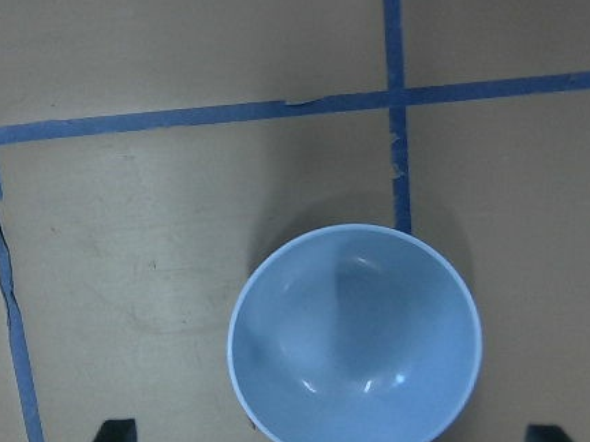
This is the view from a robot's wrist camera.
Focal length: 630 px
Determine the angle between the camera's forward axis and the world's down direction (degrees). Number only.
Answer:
12
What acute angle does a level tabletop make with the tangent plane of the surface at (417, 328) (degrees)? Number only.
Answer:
48
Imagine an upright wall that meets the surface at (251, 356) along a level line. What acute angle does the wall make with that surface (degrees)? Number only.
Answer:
25
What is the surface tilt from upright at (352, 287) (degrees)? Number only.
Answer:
88
